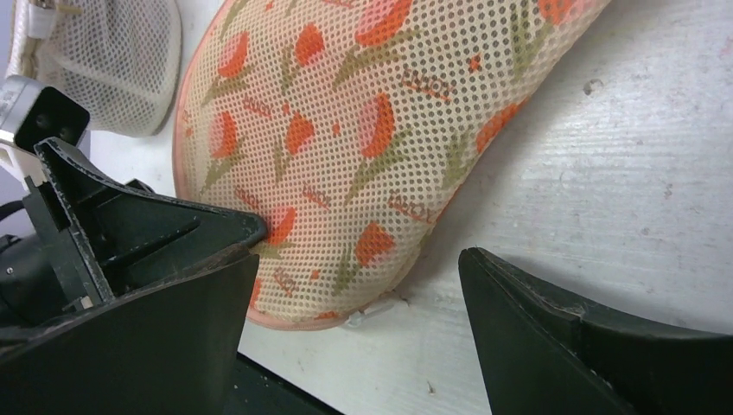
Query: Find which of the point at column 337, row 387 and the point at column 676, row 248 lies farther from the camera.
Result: the point at column 337, row 387
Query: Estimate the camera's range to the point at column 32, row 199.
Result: 7.6 inches
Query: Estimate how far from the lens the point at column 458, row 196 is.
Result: 6.8 inches
